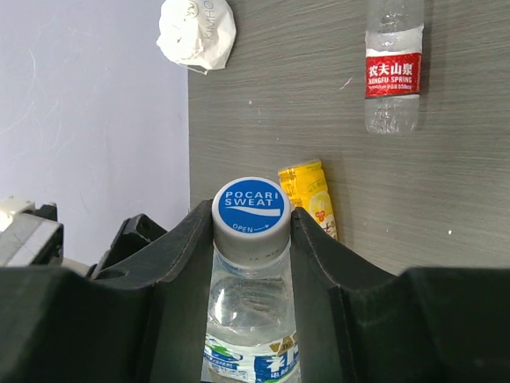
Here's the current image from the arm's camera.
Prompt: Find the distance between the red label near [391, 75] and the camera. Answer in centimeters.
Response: The depth is 39 cm.

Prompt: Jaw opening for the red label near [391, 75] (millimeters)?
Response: 58 mm or so.

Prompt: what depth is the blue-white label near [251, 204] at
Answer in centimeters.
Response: Maybe 14 cm.

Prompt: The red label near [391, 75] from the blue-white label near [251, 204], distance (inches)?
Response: Around 12 in, point to point.

